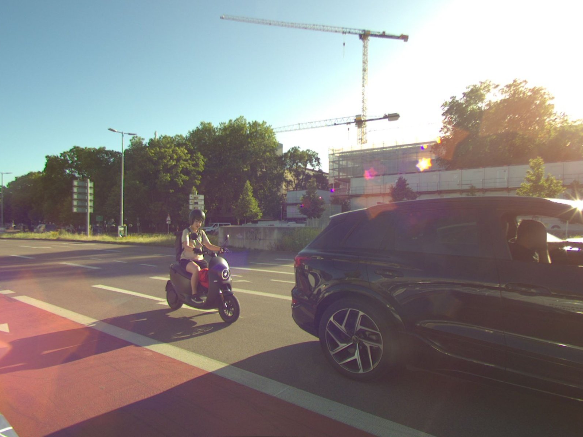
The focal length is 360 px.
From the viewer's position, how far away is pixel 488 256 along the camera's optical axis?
292 centimetres

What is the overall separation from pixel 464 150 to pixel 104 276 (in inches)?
2271

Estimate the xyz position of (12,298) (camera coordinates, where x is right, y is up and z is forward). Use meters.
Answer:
(-5.70, -1.58, 7.01)

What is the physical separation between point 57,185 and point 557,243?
293ft

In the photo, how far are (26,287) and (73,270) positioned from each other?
3493mm

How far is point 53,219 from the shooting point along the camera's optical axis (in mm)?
73267

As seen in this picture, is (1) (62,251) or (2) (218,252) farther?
(1) (62,251)

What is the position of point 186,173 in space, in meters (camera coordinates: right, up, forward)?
(-20.07, 8.22, 67.44)

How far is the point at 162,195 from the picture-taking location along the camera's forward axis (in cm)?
6141

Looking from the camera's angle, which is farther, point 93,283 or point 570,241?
point 93,283

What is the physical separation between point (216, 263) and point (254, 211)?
120ft

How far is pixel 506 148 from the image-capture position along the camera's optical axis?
163ft

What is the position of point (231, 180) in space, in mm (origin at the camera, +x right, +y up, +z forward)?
(-12200, 7535, 72759)

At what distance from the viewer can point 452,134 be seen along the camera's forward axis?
62269 millimetres

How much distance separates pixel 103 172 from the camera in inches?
2840

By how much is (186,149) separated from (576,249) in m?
72.2

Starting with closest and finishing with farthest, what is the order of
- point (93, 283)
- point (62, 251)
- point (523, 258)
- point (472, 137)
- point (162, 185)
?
point (523, 258) → point (93, 283) → point (62, 251) → point (472, 137) → point (162, 185)

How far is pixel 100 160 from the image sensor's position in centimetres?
7259

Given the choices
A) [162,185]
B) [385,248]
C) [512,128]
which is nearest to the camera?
[385,248]

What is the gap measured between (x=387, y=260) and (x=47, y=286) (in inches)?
336

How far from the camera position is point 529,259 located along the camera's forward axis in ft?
9.09

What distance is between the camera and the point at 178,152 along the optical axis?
203 feet

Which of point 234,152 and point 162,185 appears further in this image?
point 234,152
